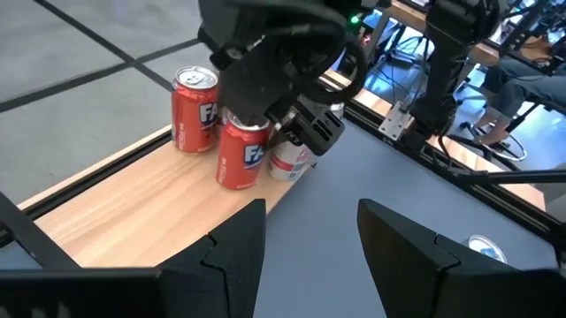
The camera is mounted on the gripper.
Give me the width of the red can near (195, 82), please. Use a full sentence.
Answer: The width across the red can near (195, 82) works out to 2.5 inches.
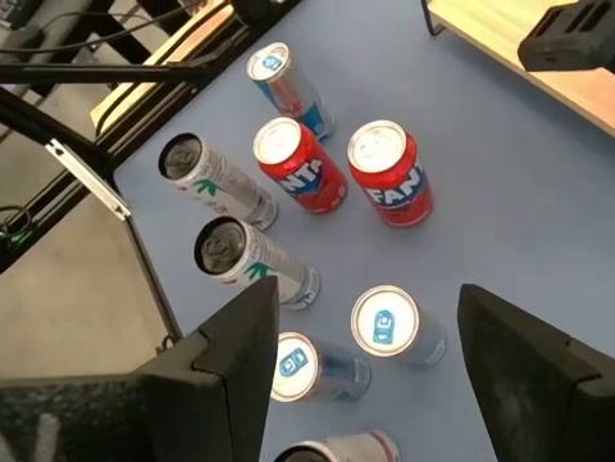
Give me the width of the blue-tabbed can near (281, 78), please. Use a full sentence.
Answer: The width across the blue-tabbed can near (281, 78) works out to 1.9 inches.
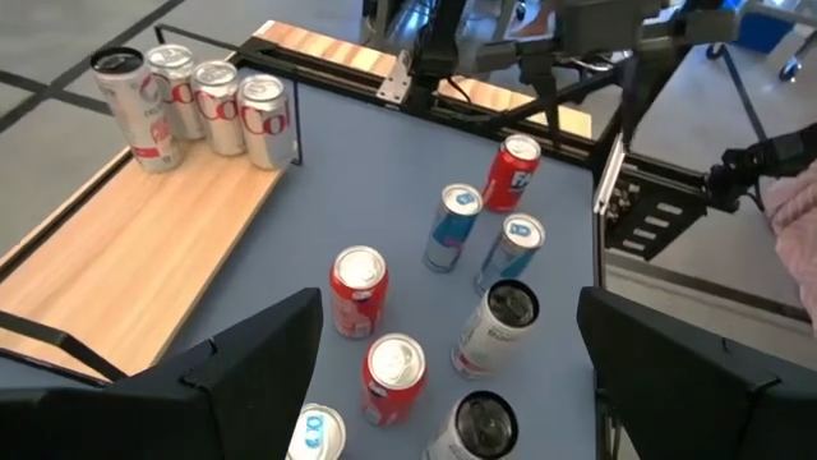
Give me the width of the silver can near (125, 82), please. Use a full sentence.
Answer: The width across the silver can near (125, 82) works out to 2.2 inches.
